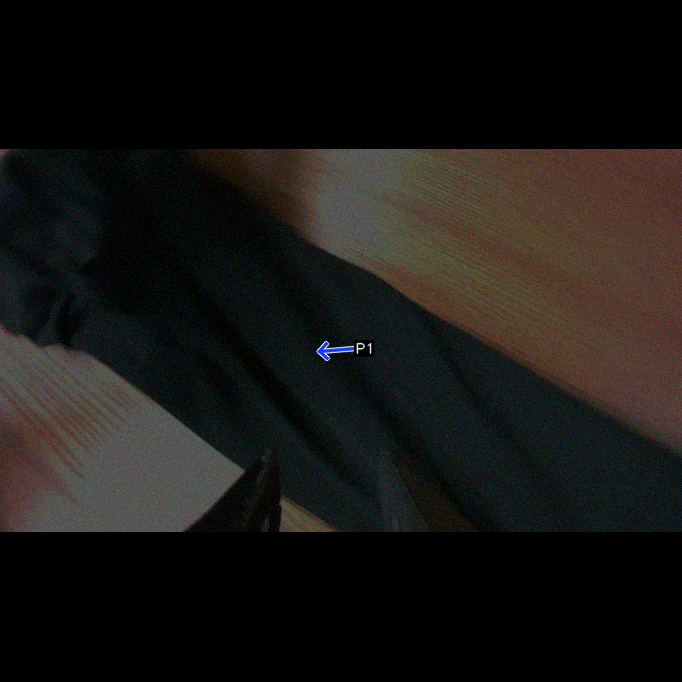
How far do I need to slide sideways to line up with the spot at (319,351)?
0.012 m left
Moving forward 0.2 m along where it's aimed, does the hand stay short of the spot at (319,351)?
no
